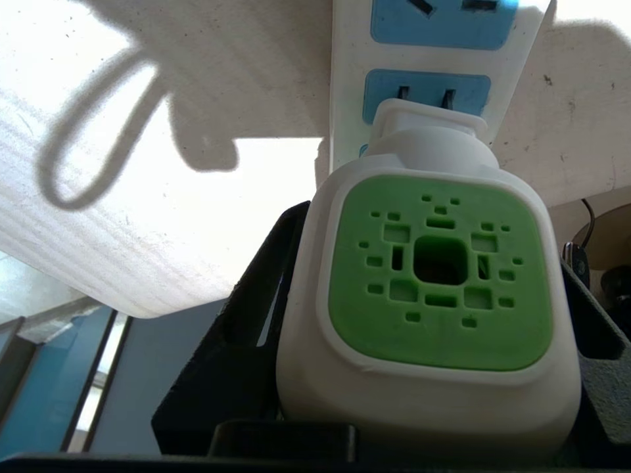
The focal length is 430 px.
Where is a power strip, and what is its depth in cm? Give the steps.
Location: (350, 85)
Edges: (330, 85), (516, 85)
Size in the image = 516 - 330 = 186 px
True size ≈ 6.1 cm
Distance from the camera = focal length * true size / size in the image = 430 * 6.1 / 186 = 14.1 cm
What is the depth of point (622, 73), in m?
0.17
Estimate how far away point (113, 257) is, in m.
0.27
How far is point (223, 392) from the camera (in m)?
0.07
